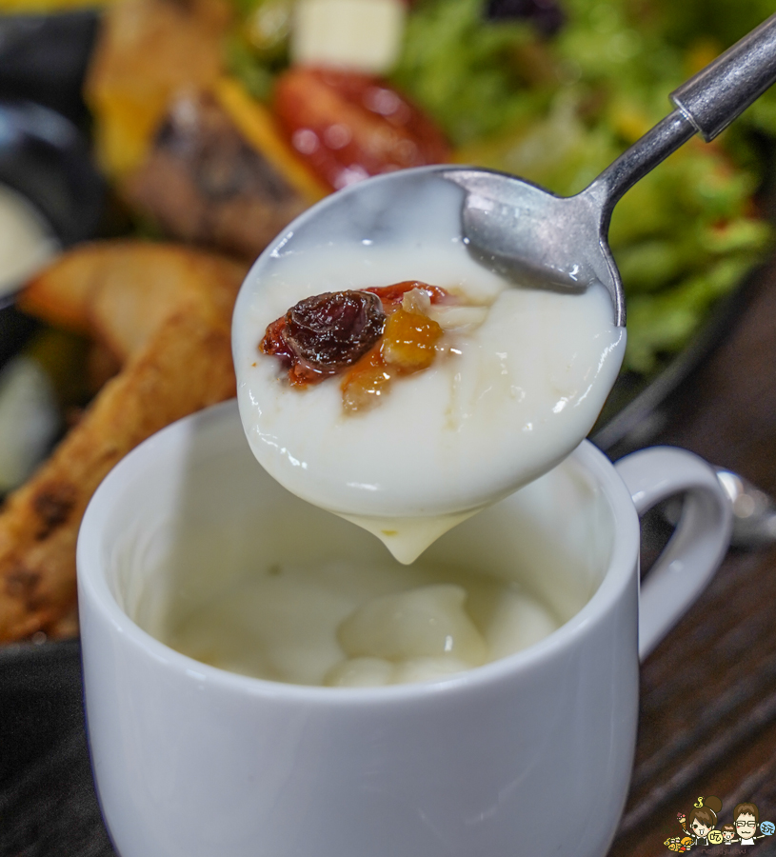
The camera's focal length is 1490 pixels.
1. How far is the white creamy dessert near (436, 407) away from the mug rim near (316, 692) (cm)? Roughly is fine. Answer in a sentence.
The Euclidean distance from the white creamy dessert near (436, 407) to the mug rim near (316, 692) measures 3 centimeters.
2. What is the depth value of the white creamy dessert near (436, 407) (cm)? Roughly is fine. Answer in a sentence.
In camera coordinates, the white creamy dessert near (436, 407) has a depth of 14 centimeters.
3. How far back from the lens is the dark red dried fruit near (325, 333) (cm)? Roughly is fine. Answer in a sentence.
The z-distance from the camera to the dark red dried fruit near (325, 333) is 14 centimeters.
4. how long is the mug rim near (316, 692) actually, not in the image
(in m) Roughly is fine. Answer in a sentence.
The longest side of the mug rim near (316, 692) is approximately 0.05 meters.
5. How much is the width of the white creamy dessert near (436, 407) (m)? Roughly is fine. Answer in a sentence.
To grasp the white creamy dessert near (436, 407), the gripper must open about 0.04 meters.
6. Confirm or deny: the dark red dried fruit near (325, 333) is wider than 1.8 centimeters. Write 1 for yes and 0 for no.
0
